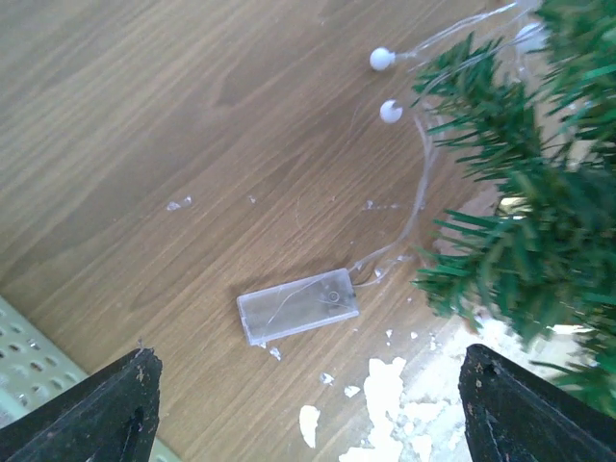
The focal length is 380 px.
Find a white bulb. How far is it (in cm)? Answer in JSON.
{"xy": [381, 58], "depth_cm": 28.6}
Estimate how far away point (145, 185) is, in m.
0.266
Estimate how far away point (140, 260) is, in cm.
25.9
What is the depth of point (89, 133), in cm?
26.8
